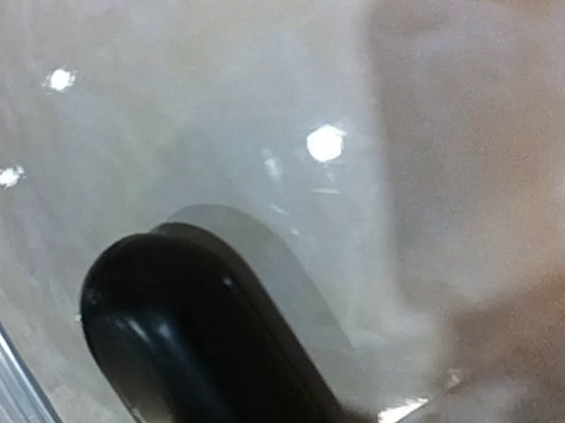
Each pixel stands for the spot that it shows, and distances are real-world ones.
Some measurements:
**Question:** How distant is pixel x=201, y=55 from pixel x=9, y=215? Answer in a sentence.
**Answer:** The segment joining pixel x=9, y=215 and pixel x=201, y=55 has a length of 10.0 centimetres.

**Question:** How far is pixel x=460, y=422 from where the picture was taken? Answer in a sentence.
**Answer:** Pixel x=460, y=422 is at a depth of 7.6 centimetres.

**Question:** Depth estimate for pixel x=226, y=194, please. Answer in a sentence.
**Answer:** Pixel x=226, y=194 sits 8.7 centimetres from the camera.

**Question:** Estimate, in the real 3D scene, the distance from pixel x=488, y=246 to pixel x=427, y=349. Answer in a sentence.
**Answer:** From pixel x=488, y=246 to pixel x=427, y=349 it is 2.1 centimetres.

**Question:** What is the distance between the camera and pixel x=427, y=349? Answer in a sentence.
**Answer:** Pixel x=427, y=349 has a depth from the camera of 7.5 centimetres.

